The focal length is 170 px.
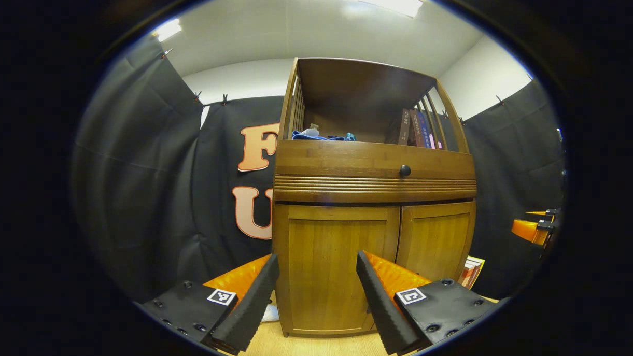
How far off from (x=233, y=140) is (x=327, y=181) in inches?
31.21

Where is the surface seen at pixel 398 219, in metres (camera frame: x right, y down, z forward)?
(0.176, 0.102, 0.316)

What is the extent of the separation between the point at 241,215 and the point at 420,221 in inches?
32.35

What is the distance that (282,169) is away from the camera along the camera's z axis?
335mm

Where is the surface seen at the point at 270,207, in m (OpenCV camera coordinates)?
(-0.232, 0.170, 0.810)

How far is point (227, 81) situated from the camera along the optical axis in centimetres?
111.3

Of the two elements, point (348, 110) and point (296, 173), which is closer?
point (296, 173)

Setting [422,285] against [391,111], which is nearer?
[422,285]

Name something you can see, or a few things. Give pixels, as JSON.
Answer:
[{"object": "blue cloth", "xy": [318, 137]}, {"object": "wooden floor", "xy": [318, 347]}]

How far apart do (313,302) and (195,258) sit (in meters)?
0.748

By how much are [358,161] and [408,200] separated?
0.472 feet

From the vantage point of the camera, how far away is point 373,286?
0.085 m

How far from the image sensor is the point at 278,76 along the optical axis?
1124mm

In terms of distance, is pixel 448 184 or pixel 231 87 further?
pixel 231 87

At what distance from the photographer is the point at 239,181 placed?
0.834 meters

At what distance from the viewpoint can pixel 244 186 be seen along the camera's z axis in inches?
32.75

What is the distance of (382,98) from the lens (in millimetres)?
676

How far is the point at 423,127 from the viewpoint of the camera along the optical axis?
0.567 meters
